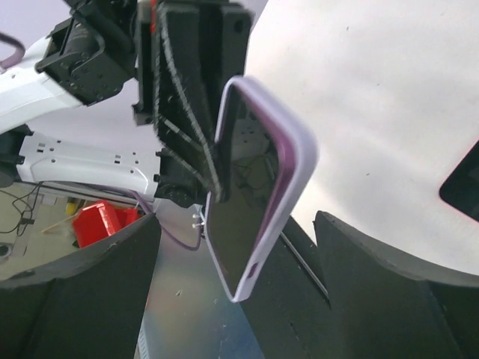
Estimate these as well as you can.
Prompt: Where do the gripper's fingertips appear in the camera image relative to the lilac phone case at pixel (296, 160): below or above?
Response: Below.

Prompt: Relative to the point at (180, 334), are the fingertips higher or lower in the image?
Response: Higher.

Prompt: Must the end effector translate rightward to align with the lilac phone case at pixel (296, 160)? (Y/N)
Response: Y.

